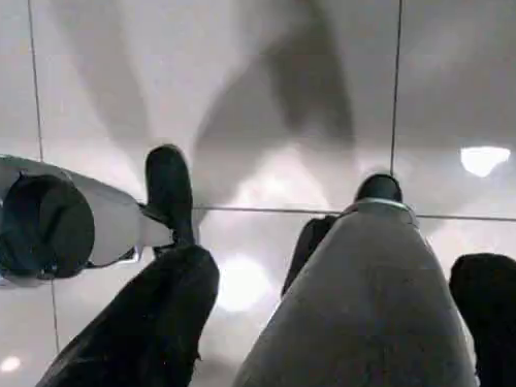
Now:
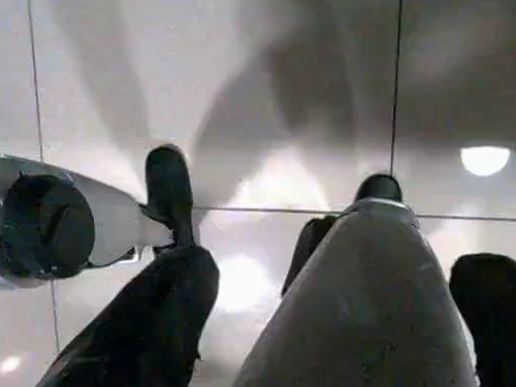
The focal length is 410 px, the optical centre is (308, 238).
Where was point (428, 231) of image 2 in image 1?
[428, 231]
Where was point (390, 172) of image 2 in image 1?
[390, 172]
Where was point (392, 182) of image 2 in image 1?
[392, 182]
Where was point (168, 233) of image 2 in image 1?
[168, 233]
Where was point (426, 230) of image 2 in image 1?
[426, 230]
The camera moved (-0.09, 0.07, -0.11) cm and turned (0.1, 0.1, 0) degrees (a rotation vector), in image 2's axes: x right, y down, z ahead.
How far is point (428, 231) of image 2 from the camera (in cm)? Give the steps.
Match in image 1: (428, 231)
Lens distortion: small
With the camera's turn undone = (428, 231) rotated by (-0.1, -0.1, 0) degrees = (427, 232)
Parallax in x = 427 - 428 = -1 px, too small to triangulate
Estimated depth ≈ 48.7 cm
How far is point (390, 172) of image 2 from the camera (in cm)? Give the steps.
Match in image 1: (390, 172)
Lens distortion: small
With the camera's turn undone = (390, 172) rotated by (-0.1, -0.1, 0) degrees = (389, 173)
Parallax in x = 389 - 390 = -1 px, too small to triangulate
Estimated depth ≈ 48.1 cm
